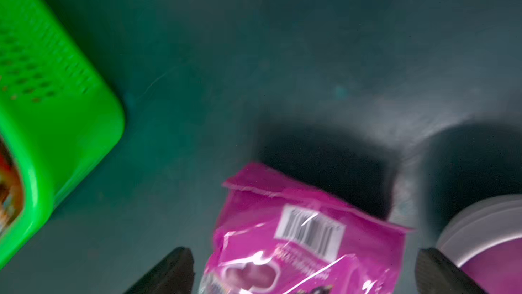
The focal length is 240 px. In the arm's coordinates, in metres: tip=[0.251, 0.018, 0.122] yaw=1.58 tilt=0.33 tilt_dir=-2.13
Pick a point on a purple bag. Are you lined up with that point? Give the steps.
Purple bag: at (300, 278)
Going straight down, the gripper lands at: (335, 155)
Offset right in the image ≈ -0.011 m
Offset up in the image ≈ -0.055 m
Image right, in the arm's axes = (cos(yaw), sin(yaw)) = (cos(1.58), sin(1.58)) = (-0.009, 1.000)
Image up, in the arm's axes = (-sin(yaw), cos(yaw)) = (-1.000, -0.009)
Move = offset right × image right + offset up × image up = -0.011 × (-0.009, 1.000) + (-0.055) × (-1.000, -0.009) = (0.055, -0.011) m
New position = tip + move = (0.251, 0.018) + (0.055, -0.011) = (0.306, 0.007) m
Distance to move = √(0.055² + (-0.011)²) = 0.056 m
Lined up (within 0.02 m)? 0.056 ≥ 0.02, so no
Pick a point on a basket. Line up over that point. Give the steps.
Basket: at (51, 108)
Going straight down, the gripper lands at: (335, 155)
Offset right in the image ≈ -0.195 m
Offset up in the image ≈ 0.038 m
Image right, in the arm's axes = (cos(yaw), sin(yaw)) = (cos(1.58), sin(1.58)) = (-0.009, 1.000)
Image up, in the arm's axes = (-sin(yaw), cos(yaw)) = (-1.000, -0.009)
Move = offset right × image right + offset up × image up = -0.195 × (-0.009, 1.000) + 0.038 × (-1.000, -0.009) = (-0.036, -0.195) m
New position = tip + move = (0.251, 0.018) + (-0.036, -0.195) = (0.215, -0.177) m
Distance to move = √((-0.036)² + (-0.195)²) = 0.198 m
Lined up before moving (within 0.02 m)? 0.198 ≥ 0.02, so no
